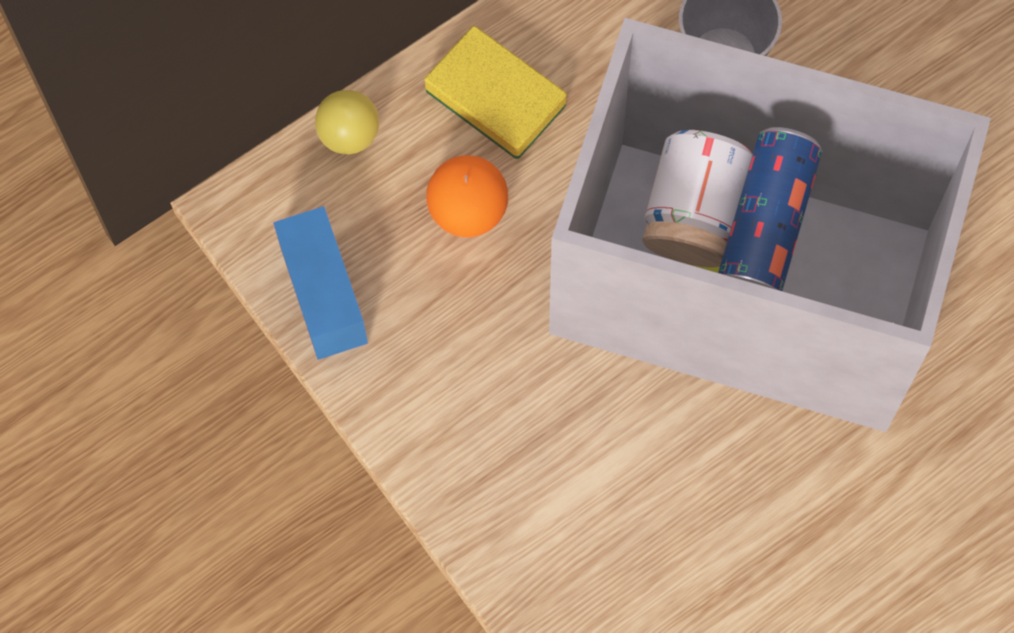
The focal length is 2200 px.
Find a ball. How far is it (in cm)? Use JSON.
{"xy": [347, 122], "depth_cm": 191.6}
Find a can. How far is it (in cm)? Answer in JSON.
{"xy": [771, 207], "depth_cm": 173.6}
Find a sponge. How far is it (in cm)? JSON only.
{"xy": [495, 92], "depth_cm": 195.5}
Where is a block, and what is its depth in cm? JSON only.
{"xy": [321, 282], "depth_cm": 186.1}
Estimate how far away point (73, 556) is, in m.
2.538
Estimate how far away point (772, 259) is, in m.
1.729
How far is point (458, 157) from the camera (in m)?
1.903
